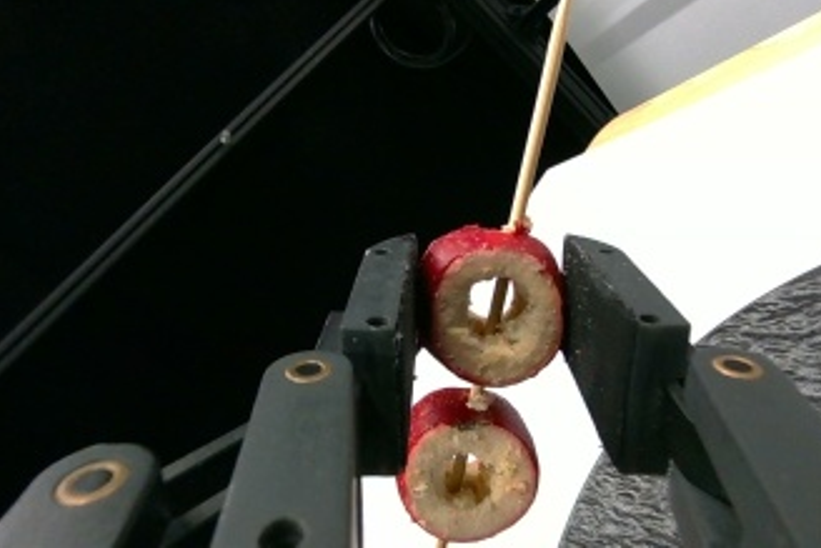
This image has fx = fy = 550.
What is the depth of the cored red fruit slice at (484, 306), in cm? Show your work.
Physical size ≈ 2.6 cm
Endpoints: (431, 306), (561, 306)
Size in the image = 561 - 431 = 130 px
Depth = focal length × physical size / size in the image = 550 × 2.6 / 130 = 11.0 cm
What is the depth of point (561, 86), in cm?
144.2
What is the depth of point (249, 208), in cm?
127.1
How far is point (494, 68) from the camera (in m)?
1.521
